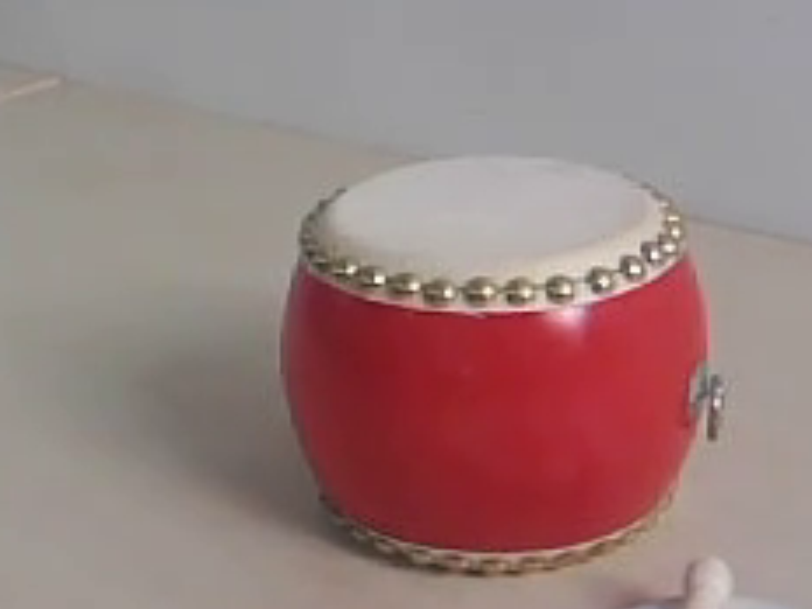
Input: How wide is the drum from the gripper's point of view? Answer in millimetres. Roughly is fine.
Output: Approx. 136 mm.
